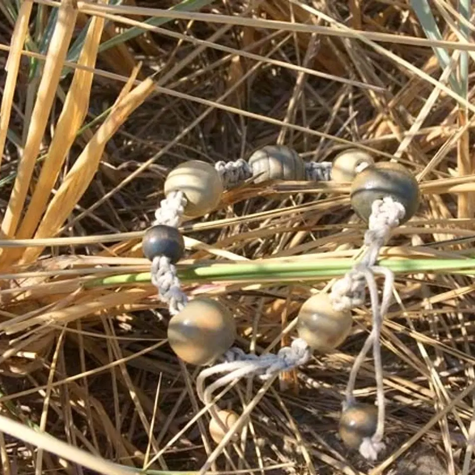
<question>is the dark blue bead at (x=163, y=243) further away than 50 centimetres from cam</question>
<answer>No.</answer>
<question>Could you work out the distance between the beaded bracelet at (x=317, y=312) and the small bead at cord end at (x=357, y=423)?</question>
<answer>Approx. 3.4 centimetres.</answer>
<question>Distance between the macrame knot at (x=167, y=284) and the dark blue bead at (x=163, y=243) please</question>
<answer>Approx. 1.2 centimetres.</answer>
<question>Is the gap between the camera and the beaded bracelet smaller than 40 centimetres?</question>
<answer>Yes.</answer>
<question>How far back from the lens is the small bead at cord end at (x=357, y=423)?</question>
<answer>Approx. 29.4 centimetres.</answer>
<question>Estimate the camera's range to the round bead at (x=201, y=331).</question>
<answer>Approx. 31.4 centimetres.</answer>
